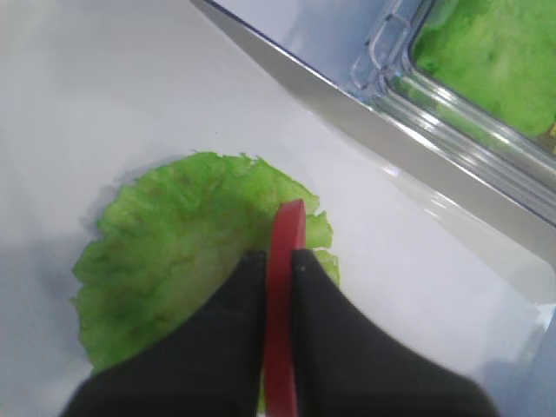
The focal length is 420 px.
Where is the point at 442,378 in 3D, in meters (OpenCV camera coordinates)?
(0.022, 0.025, 0.058)

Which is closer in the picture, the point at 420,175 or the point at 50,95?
the point at 50,95

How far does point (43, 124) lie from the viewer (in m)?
0.203

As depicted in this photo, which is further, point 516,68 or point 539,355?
point 539,355

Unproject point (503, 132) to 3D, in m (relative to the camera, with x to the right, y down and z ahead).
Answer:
(0.103, -0.029, 0.198)

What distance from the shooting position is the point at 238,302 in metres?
0.086

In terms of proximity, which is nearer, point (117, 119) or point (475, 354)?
point (117, 119)

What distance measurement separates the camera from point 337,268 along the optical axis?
7.93 inches

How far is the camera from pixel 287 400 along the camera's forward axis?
12.4cm

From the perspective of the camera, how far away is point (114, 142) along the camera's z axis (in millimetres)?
208

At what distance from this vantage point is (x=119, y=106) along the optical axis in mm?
210

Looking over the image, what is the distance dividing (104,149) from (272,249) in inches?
4.68

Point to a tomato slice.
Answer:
(285,252)

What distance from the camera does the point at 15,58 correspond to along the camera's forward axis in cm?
20.3

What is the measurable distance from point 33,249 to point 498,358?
0.802 feet

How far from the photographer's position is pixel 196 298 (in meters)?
0.191

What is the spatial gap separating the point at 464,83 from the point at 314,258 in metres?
0.143

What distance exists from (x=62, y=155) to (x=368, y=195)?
0.511 feet
